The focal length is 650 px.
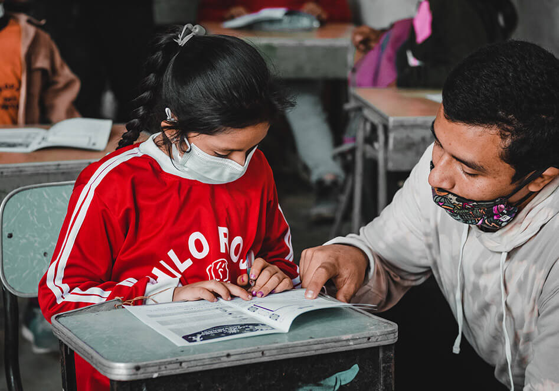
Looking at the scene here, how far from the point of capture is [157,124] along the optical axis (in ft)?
5.01

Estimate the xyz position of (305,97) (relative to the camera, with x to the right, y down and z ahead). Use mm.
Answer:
(178, -670, 4465)

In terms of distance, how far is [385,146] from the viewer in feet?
8.26

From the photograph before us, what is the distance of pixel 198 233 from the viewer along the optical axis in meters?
1.42

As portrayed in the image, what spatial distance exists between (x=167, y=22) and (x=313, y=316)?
15.4ft

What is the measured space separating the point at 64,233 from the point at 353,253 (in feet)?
2.05

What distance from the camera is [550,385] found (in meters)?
1.06

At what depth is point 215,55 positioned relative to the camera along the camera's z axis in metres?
1.36

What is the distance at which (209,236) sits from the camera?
1.43 m

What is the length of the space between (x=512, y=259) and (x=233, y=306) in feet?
1.85

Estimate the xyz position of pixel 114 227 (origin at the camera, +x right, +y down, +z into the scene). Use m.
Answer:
(-0.34, 0.07, 1.34)

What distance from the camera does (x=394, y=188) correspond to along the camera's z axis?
2877 mm

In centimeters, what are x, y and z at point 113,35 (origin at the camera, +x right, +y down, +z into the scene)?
(-98, -94, 385)

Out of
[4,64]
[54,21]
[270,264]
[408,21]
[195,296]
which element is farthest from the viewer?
[54,21]

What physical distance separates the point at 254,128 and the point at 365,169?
185cm

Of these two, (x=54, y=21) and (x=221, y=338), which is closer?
(x=221, y=338)

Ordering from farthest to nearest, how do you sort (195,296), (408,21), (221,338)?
(408,21), (195,296), (221,338)

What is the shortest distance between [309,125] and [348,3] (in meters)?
1.62

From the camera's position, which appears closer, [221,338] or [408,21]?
[221,338]

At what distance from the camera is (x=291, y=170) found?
17.3ft

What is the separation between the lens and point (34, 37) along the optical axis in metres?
2.69

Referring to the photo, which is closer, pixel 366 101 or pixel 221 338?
pixel 221 338

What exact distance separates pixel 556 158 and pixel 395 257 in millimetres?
508
